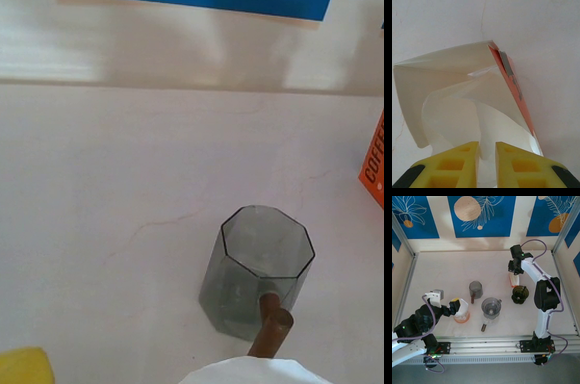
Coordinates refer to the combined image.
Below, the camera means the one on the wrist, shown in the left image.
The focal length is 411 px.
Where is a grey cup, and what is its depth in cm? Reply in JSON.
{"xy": [257, 274], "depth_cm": 32.2}
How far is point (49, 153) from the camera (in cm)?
50.0
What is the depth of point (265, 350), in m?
0.314
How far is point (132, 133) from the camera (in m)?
0.563
